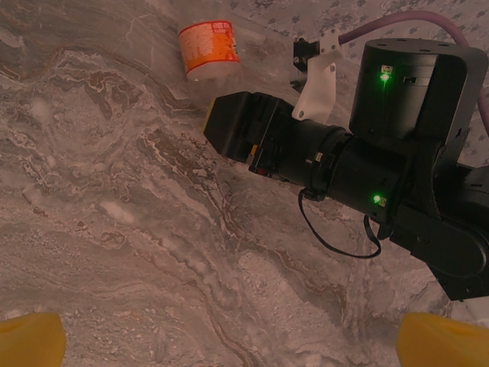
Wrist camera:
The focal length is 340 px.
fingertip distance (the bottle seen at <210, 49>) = 312mm
